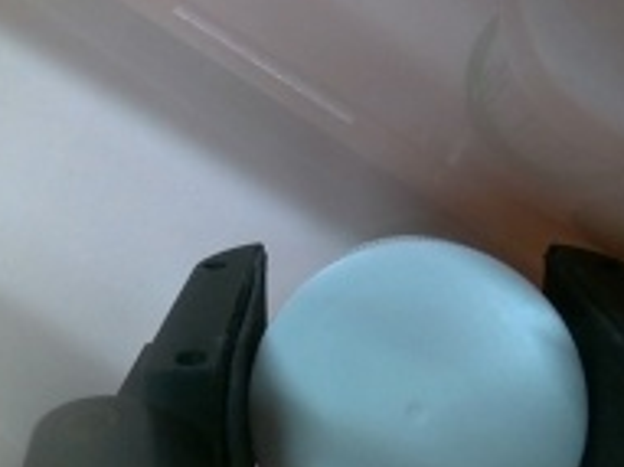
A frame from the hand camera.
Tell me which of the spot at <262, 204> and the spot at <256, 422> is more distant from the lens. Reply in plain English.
The spot at <262, 204>.
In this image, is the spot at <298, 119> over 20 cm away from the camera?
No.
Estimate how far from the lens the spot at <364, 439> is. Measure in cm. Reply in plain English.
Close to 7.9 cm.
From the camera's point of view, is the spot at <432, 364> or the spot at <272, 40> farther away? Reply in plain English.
Looks like the spot at <272, 40>.
